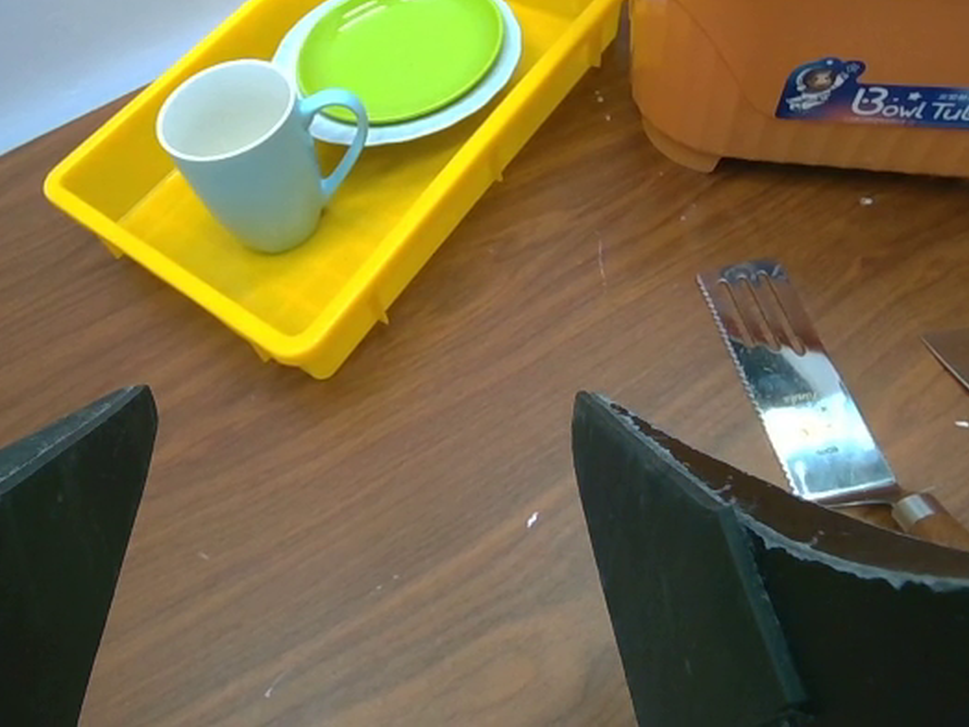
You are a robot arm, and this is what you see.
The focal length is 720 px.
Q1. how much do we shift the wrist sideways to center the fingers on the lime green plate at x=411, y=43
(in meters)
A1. Estimate: 0.019 meters right.

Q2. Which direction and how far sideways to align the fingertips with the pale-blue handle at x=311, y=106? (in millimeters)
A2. Should be 41 millimeters left.

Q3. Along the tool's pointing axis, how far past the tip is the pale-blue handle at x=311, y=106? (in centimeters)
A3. Roughly 27.3 centimeters.

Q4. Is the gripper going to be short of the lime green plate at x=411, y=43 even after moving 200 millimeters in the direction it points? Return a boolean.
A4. true

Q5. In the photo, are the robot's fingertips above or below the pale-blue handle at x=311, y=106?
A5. The robot's fingertips appear below the pale-blue handle at x=311, y=106 in the photo.

